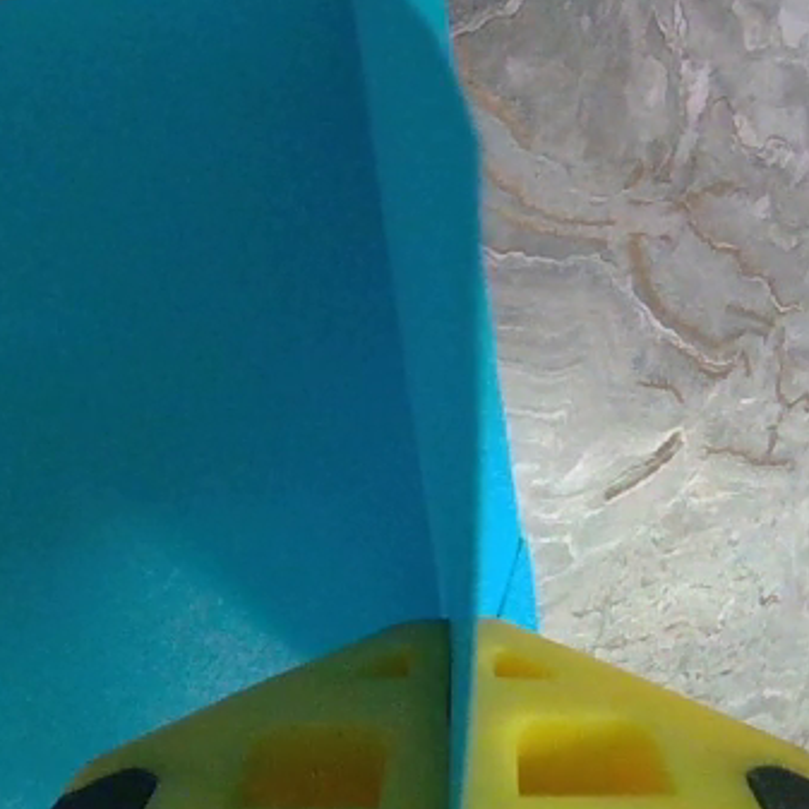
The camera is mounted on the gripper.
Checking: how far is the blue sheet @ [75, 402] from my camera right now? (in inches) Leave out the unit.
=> 4
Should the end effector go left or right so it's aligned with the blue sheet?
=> left
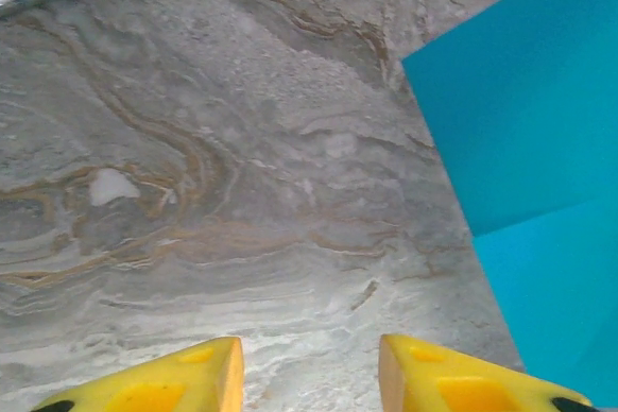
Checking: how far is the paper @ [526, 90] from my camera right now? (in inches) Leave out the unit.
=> 7
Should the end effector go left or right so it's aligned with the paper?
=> right
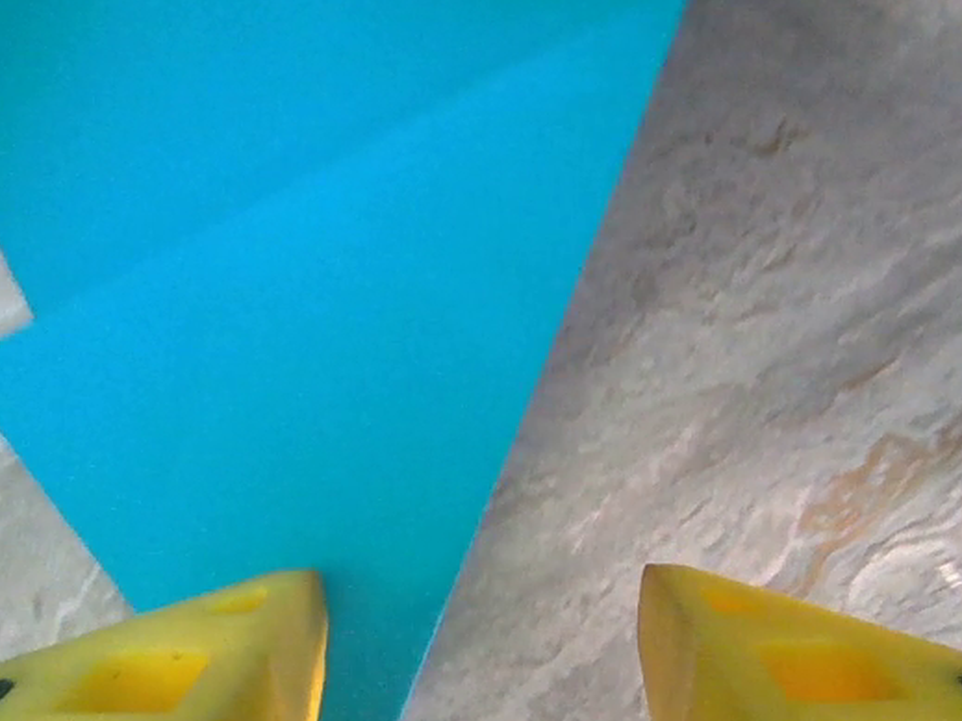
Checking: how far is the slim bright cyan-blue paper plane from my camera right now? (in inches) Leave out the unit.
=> 3
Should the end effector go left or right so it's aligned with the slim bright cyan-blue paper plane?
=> left
